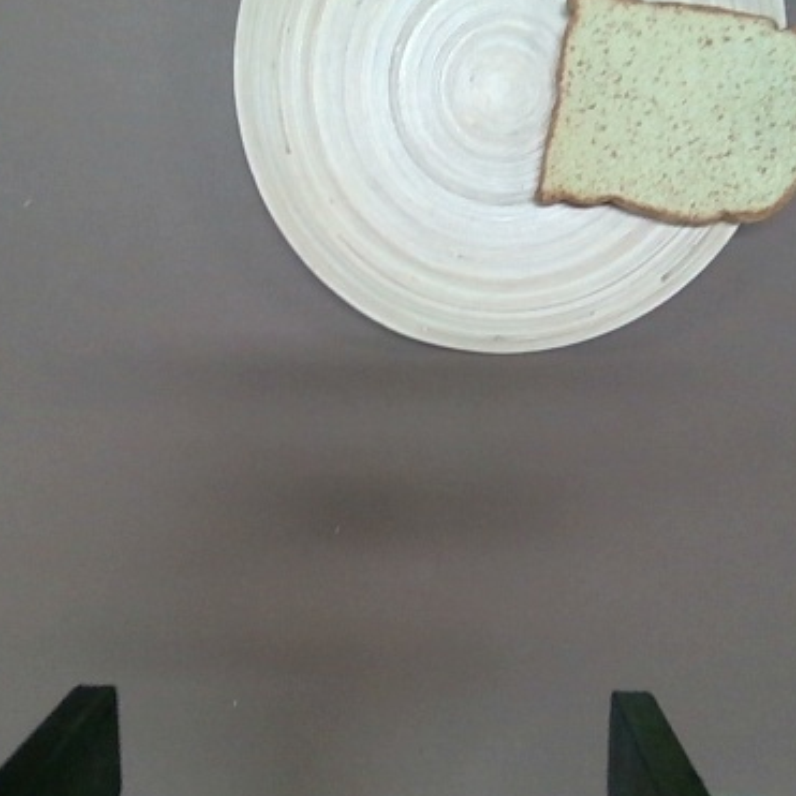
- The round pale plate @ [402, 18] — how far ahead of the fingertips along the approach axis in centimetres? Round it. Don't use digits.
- Thirty-three centimetres.
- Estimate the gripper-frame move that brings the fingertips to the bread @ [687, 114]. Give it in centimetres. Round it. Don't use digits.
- Right fifteen centimetres, then up nineteen centimetres, then forward thirty centimetres.
